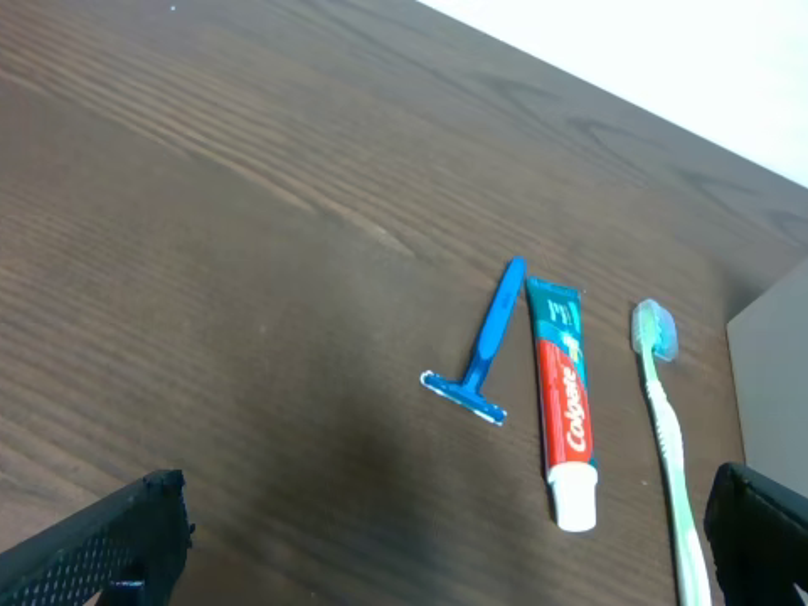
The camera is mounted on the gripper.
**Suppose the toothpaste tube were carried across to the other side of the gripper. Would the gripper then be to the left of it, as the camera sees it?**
No.

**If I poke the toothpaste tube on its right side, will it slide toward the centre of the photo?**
Yes.

